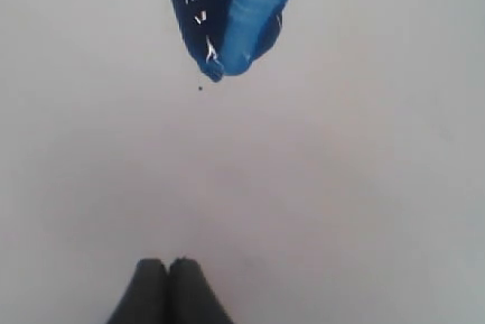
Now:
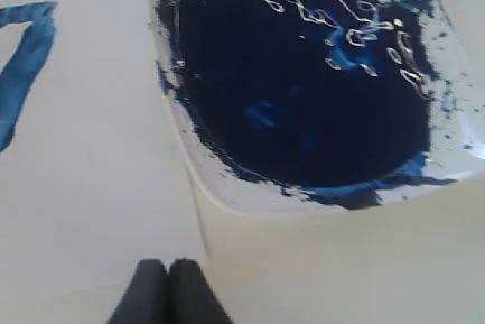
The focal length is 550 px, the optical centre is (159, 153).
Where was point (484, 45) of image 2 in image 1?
out of view
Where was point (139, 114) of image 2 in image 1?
out of view
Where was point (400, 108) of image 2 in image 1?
out of view
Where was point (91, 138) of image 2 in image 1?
[435, 69]
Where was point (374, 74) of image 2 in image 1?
out of view
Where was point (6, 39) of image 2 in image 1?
out of view
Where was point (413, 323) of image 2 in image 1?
out of view
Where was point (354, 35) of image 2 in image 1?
out of view
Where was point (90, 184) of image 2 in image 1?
[440, 167]
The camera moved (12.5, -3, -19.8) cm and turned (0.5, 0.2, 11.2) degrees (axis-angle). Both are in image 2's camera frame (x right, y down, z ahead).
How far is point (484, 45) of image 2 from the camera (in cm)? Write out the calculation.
In image 1: out of view, so can't triangulate
Depth by eye ≈ 44.5 cm
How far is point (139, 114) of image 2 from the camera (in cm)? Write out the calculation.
In image 1: out of view, so can't triangulate
Depth by eye ≈ 38.2 cm
